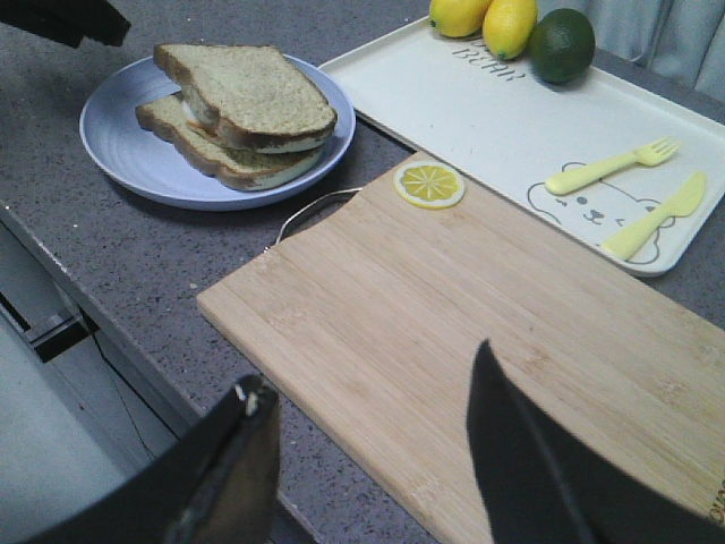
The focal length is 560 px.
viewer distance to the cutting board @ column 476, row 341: 36 cm
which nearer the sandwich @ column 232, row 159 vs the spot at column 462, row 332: the spot at column 462, row 332
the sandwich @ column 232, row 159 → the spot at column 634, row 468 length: 35 cm
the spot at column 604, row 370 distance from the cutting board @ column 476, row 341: 8 cm
